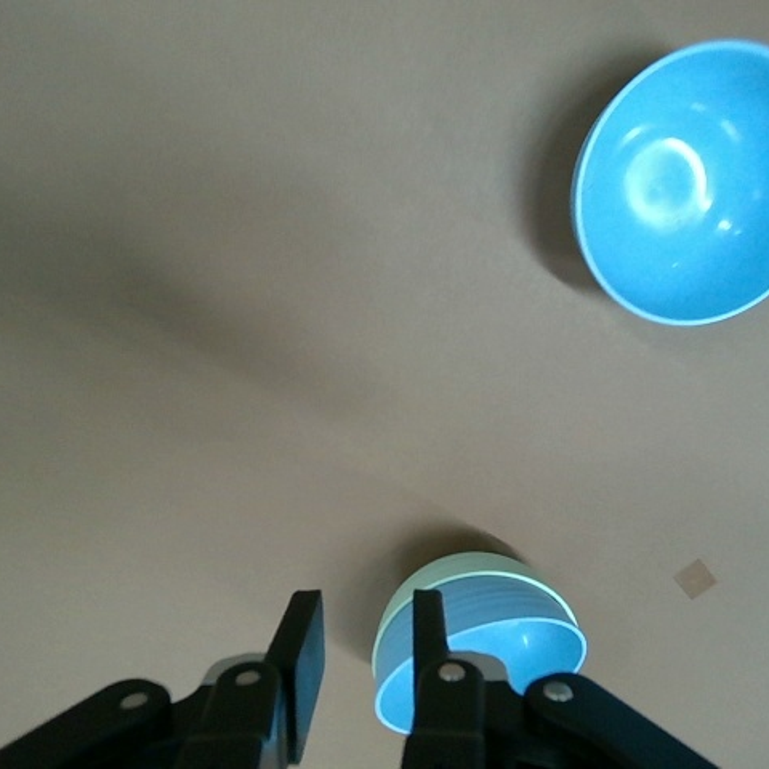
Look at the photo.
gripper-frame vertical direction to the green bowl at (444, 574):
down
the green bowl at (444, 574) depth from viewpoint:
38.2 centimeters
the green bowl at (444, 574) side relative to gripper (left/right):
right
